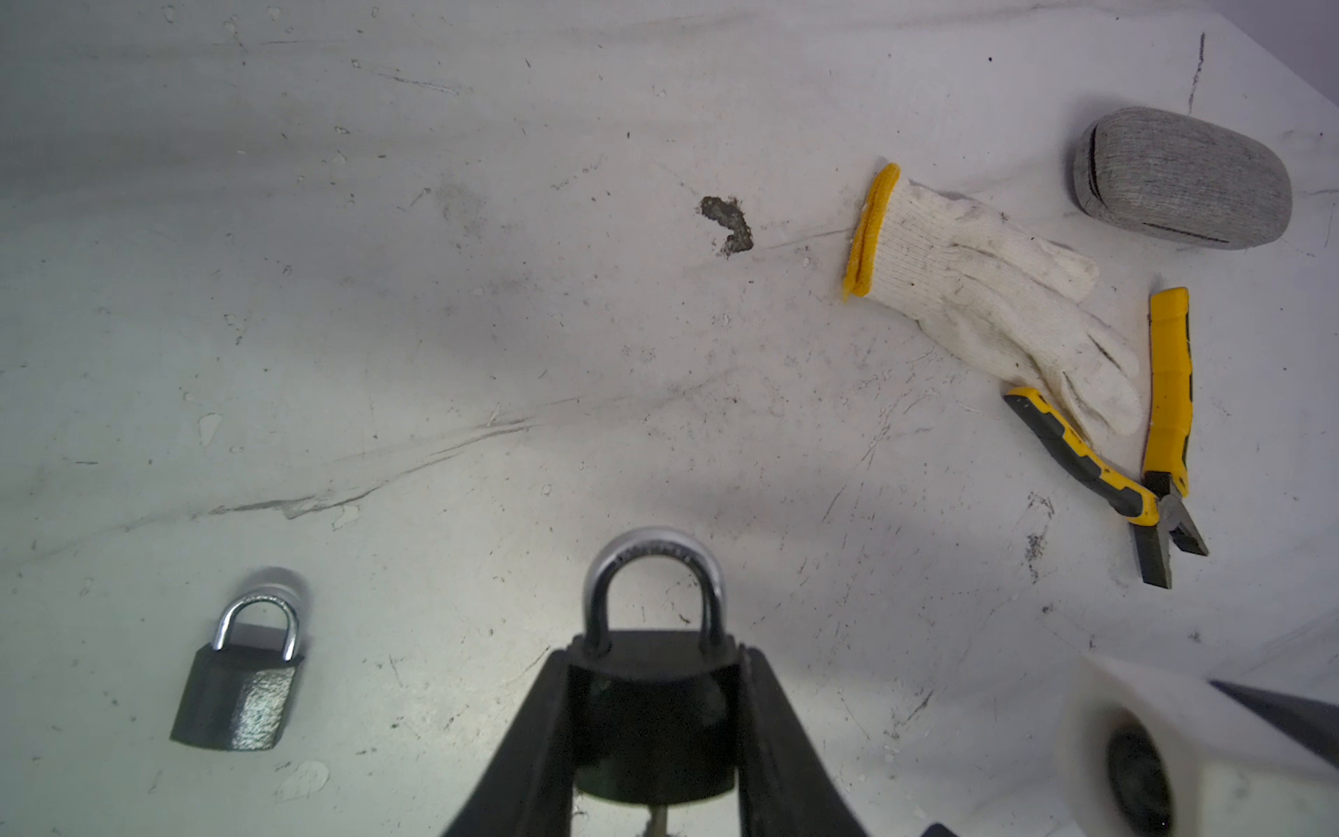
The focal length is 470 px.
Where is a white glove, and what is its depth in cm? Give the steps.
Pixel: (992, 289)
Edges: (971, 365), (1046, 241)
Apparent size = sqrt((1046 - 971)**2 + (365 - 241)**2) = 145 px
Physical size ~ 7.9 cm
Depth = focal length * physical size / apparent size = 470 * 7.9 / 145 = 25.6 cm
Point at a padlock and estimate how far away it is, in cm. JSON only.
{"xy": [239, 684], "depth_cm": 16.5}
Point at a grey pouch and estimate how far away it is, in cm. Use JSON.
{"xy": [1174, 178], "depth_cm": 26.6}
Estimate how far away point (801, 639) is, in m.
0.236
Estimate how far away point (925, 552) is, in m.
0.257
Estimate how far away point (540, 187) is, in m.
0.206
